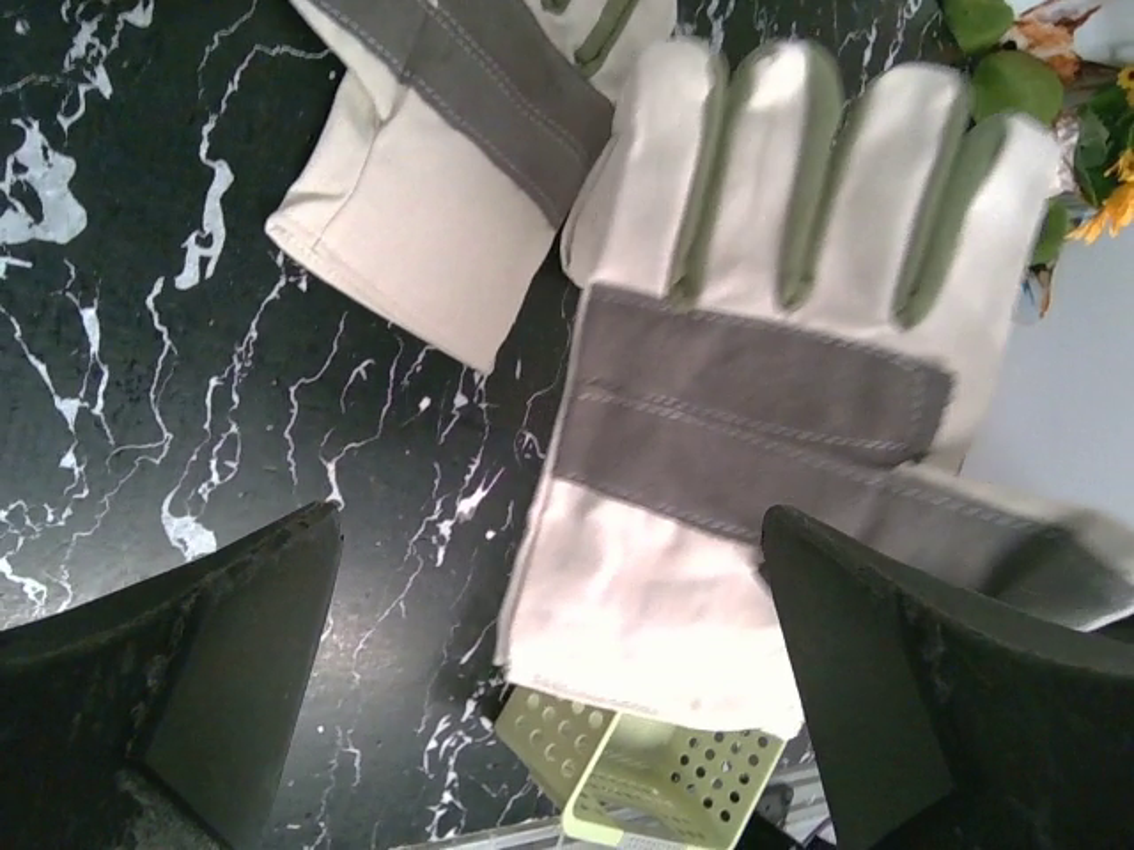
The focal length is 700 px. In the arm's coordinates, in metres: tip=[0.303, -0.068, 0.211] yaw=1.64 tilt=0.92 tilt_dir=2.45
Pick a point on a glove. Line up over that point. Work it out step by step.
Glove: at (780, 356)
Going straight down, the gripper lands at: (242, 386)
Offset right in the image ≈ 0.112 m
Offset up in the image ≈ 0.022 m
Image right, in the arm's axes = (cos(yaw), sin(yaw)) = (cos(1.64), sin(1.64)) = (-0.069, 0.998)
Image up, in the arm's axes = (-sin(yaw), cos(yaw)) = (-0.998, -0.069)
Move = offset right × image right + offset up × image up = 0.112 × (-0.069, 0.998) + 0.022 × (-0.998, -0.069) = (-0.030, 0.110) m
Goal = tip + move = (0.303, -0.068) + (-0.030, 0.110) = (0.273, 0.042) m
Length of the move = √((-0.030)² + 0.110²) = 0.114 m
Lined up to begin with (within 0.02 m)? 0.114 ≥ 0.02, so no
